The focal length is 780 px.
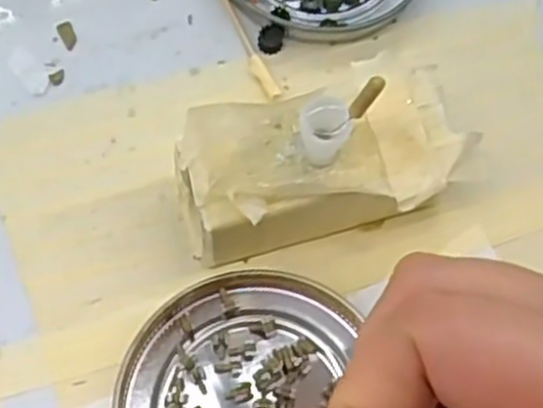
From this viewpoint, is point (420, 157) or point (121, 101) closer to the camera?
point (420, 157)

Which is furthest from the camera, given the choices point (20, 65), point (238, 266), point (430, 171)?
point (20, 65)

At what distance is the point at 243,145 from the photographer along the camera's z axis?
224 mm

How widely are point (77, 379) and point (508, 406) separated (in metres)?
0.141

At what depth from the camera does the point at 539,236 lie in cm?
25.2

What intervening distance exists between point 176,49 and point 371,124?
84 millimetres

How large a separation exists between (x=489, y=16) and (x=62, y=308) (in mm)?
182

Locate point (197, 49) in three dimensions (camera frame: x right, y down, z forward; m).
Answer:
(-0.026, -0.054, 0.276)

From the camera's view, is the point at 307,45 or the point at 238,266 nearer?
the point at 238,266

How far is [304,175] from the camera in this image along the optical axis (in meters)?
0.222

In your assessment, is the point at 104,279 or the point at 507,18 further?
the point at 507,18

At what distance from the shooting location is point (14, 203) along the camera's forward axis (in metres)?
0.250

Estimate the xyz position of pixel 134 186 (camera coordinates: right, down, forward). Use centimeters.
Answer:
(-4.4, -0.6, 25.3)

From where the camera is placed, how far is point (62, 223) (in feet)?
0.811

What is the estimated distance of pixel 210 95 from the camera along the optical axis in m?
0.269

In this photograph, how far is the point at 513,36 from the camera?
0.285 m

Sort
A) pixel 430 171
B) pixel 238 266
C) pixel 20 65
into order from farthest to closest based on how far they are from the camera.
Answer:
pixel 20 65 → pixel 238 266 → pixel 430 171

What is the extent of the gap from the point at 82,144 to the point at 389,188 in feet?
0.342

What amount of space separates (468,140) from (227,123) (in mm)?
71

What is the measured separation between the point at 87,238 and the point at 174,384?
0.055 metres

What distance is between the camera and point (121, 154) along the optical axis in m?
0.259

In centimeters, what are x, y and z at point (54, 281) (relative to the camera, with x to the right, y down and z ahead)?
(-6.7, 2.4, 24.0)

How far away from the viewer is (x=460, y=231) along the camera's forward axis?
0.826 feet
